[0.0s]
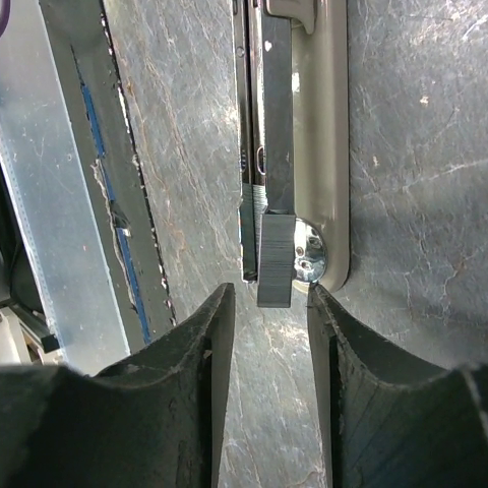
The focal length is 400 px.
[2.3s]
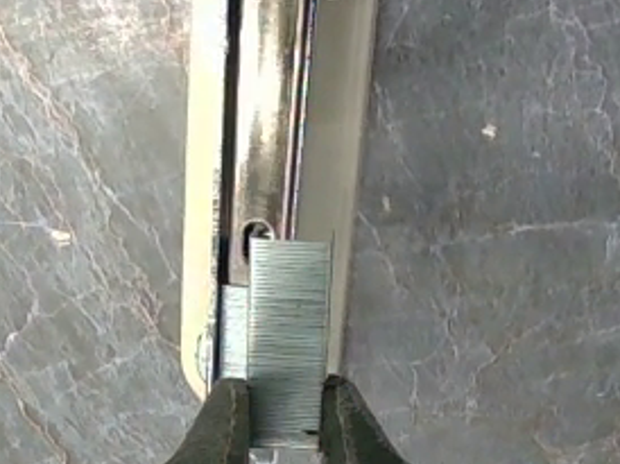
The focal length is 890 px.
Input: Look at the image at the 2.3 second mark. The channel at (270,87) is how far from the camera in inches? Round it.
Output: 6 inches
